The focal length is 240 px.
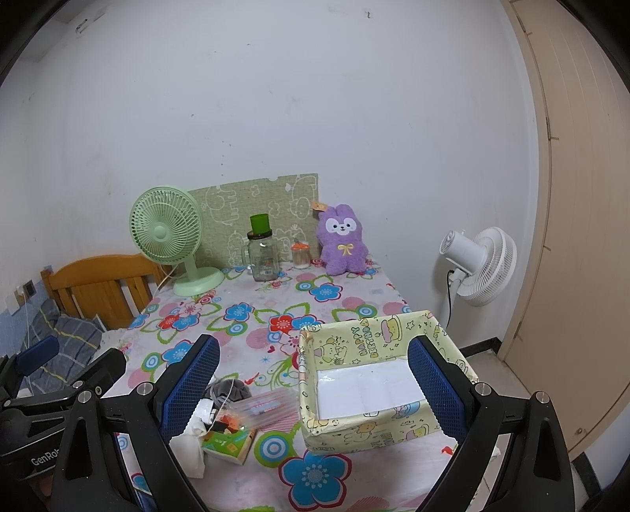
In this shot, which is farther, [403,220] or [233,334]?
[403,220]

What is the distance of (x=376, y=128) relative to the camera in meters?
0.670

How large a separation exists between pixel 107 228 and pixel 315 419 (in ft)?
3.337

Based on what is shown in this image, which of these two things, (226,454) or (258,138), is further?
(258,138)

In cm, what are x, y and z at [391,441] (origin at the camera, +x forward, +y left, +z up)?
(22.6, -9.4, -20.6)

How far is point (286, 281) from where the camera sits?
0.686m

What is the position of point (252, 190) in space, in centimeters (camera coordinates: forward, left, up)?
(72.8, 19.2, 25.4)

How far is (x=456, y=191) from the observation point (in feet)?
2.515

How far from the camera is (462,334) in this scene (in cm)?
107.4

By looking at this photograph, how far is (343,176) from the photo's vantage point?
732mm

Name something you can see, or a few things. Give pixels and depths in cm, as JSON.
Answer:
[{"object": "yellow box", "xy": [354, 378], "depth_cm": 34.1}]

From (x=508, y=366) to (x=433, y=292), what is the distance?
820mm

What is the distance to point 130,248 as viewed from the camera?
752mm

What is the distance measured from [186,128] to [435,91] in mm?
869

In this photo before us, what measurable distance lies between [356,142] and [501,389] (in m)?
1.391

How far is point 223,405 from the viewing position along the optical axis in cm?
26.9

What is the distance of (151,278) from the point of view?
0.802 meters
